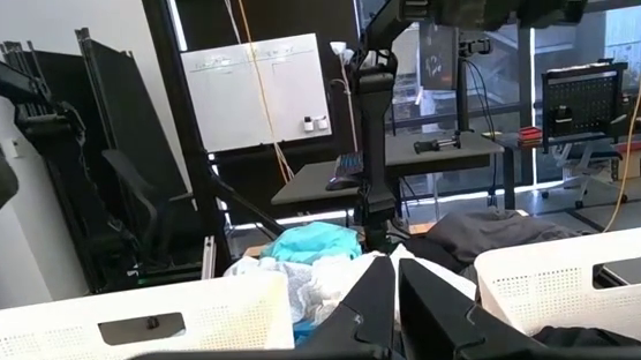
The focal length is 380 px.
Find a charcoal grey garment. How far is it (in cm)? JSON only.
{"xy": [470, 232], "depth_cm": 73.6}
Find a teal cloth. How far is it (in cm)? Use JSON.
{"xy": [319, 240], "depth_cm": 79.2}
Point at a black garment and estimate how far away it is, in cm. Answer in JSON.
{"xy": [556, 336], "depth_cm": 34.3}
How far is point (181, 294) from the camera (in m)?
0.34
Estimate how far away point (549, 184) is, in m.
3.54
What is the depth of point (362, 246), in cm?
84.9
